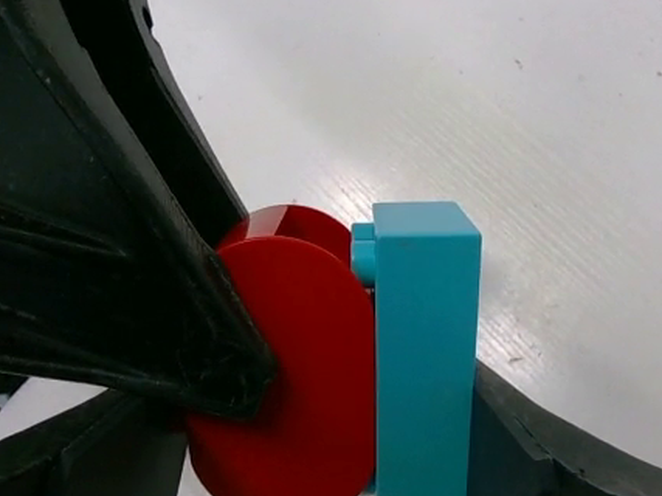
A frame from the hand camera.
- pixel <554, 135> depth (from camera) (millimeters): 349
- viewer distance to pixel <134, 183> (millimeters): 98
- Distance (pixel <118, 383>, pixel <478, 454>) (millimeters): 67
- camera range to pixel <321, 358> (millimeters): 116
